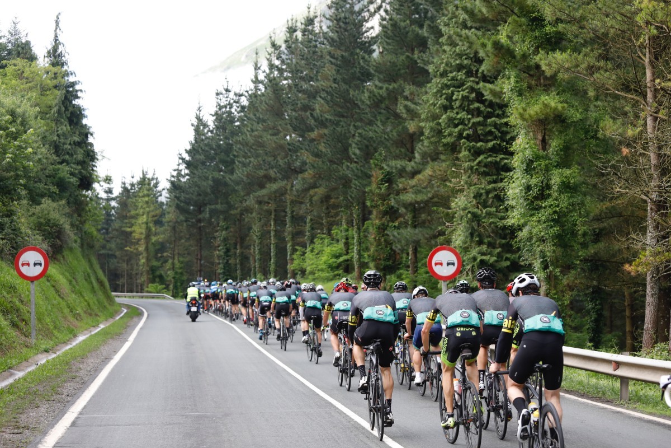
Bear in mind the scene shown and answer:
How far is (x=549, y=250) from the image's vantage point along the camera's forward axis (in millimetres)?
26688

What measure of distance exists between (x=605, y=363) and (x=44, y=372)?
443 inches

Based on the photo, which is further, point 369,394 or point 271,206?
point 271,206

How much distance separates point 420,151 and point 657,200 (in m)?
17.7

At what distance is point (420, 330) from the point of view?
1221 cm

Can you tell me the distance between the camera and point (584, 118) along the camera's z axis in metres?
26.7

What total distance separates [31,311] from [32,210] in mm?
15830

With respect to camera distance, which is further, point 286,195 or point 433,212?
point 286,195

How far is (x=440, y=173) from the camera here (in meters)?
35.2

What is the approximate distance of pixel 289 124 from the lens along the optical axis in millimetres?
59625

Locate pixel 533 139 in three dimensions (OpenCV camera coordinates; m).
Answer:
(8.01, -3.43, 27.73)

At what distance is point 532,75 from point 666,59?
305 inches

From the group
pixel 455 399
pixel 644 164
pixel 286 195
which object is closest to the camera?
pixel 455 399

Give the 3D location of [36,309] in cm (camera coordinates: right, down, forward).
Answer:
(-967, 275, 2209)

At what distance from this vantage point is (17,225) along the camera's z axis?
25.5 m

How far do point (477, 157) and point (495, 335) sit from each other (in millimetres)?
23230

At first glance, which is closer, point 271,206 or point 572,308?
point 572,308

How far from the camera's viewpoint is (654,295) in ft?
70.0

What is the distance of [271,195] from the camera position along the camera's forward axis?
216ft

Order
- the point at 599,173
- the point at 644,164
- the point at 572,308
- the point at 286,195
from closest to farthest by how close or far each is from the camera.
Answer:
the point at 644,164
the point at 599,173
the point at 572,308
the point at 286,195

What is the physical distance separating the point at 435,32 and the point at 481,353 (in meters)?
32.8

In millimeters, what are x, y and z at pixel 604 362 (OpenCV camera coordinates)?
(4460, 2288, 11359)

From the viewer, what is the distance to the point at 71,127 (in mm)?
45469
